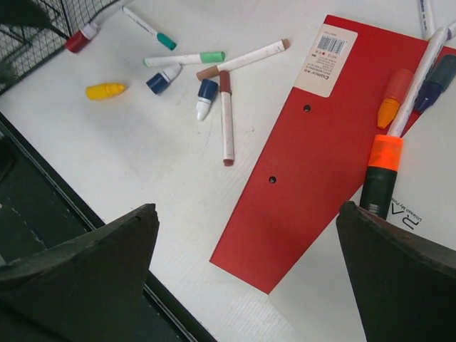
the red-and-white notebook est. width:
11 cm
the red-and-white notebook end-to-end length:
30 cm
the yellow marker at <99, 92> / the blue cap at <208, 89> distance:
17 cm
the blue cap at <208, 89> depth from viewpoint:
38 cm
